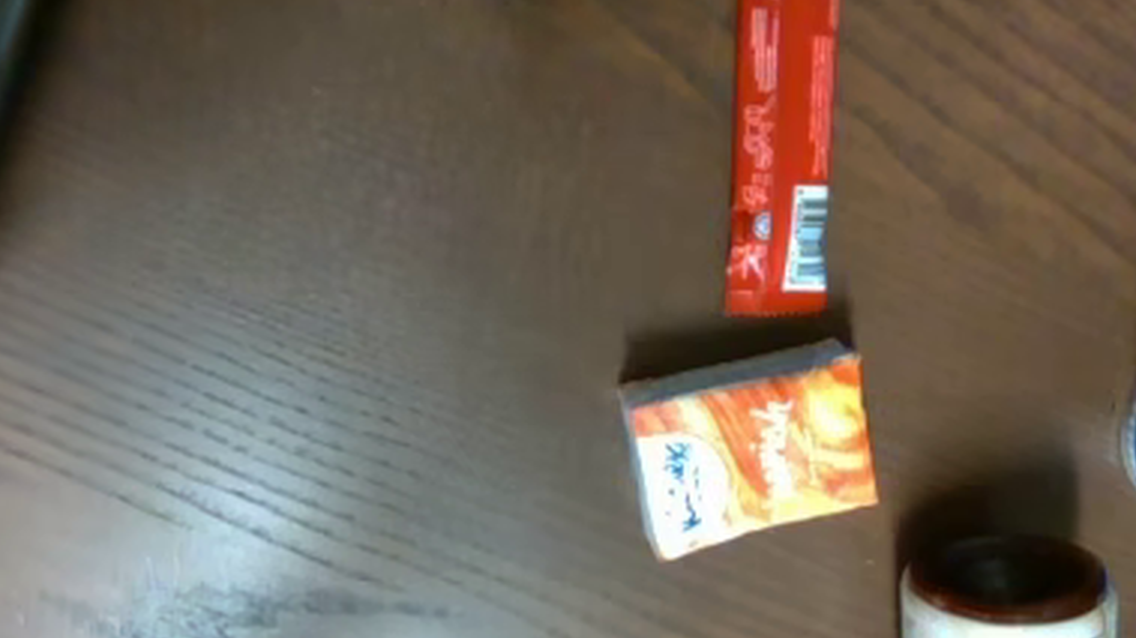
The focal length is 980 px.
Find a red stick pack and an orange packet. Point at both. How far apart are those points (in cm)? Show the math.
Red stick pack: pixel (774, 160), depth ≈ 29.4 cm
Orange packet: pixel (747, 432), depth ≈ 29.3 cm
Difference across the image ≈ 8.3 cm
Depth difference = 29.4 - 29.3 = 0.1 cm
Total distance = √(difference across the image² + depth difference²) = √(8.3² + 0.1²) = 8.3 cm
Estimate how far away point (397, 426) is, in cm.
30.7
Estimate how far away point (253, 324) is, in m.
0.291
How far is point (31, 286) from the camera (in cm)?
27.8
